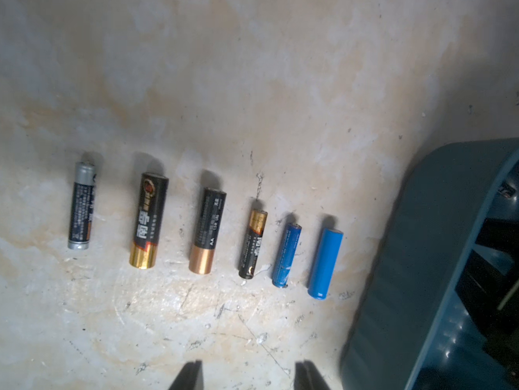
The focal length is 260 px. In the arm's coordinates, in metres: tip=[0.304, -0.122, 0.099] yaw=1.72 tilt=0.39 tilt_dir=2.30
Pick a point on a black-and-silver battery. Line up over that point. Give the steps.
Black-and-silver battery: pixel (83, 192)
Where the gripper would land: (213, 273)
Error right in the picture ≈ -0.065 m
Error up in the picture ≈ 0.054 m
Picture right, in the arm's axes = (cos(yaw), sin(yaw)) = (cos(1.72), sin(1.72)) = (-0.149, 0.989)
Picture up, in the arm's axes = (-sin(yaw), cos(yaw)) = (-0.989, -0.149)
Move = error right × picture right + error up × picture up = -0.065 × (-0.149, 0.989) + 0.054 × (-0.989, -0.149) = (-0.044, -0.072) m
Goal = tip + move = (0.304, -0.122) + (-0.044, -0.072) = (0.260, -0.194) m
Distance to move = √((-0.044)² + (-0.072)²) = 0.084 m
Lined up before the move (within 0.02 m)? 0.084 ≥ 0.02, so no
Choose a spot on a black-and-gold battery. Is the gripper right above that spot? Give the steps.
Black-and-gold battery: pixel (154, 189)
Where the gripper would land: (213, 273)
Error right in the picture ≈ -0.032 m
Error up in the picture ≈ 0.055 m
Picture right, in the arm's axes = (cos(yaw), sin(yaw)) = (cos(1.72), sin(1.72)) = (-0.149, 0.989)
Picture up, in the arm's axes = (-sin(yaw), cos(yaw)) = (-0.989, -0.149)
Move = error right × picture right + error up × picture up = -0.032 × (-0.149, 0.989) + 0.055 × (-0.989, -0.149) = (-0.050, -0.040) m
Goal = tip + move = (0.304, -0.122) + (-0.050, -0.040) = (0.254, -0.162) m
Distance to move = √((-0.050)² + (-0.040)²) = 0.064 m
Lined up (within 0.02 m)? 0.064 ≥ 0.02, so no
